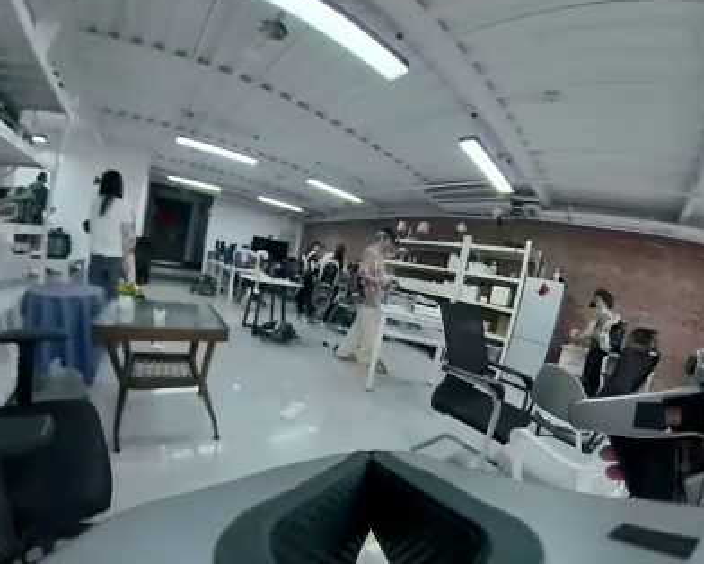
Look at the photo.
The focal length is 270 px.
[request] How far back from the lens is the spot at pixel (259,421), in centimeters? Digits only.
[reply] 159.7
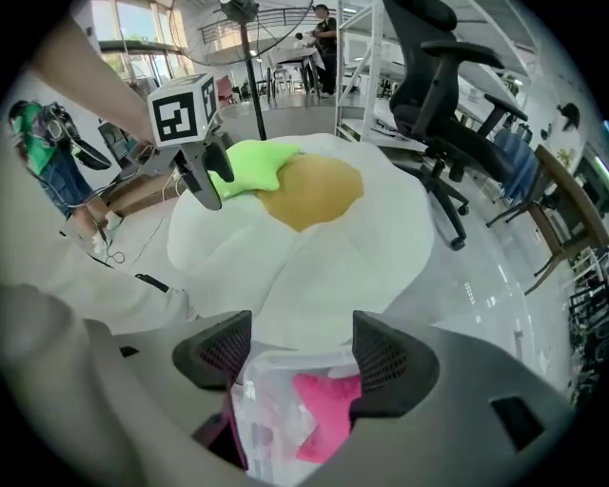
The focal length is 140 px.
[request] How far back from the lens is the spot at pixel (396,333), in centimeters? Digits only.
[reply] 5.2
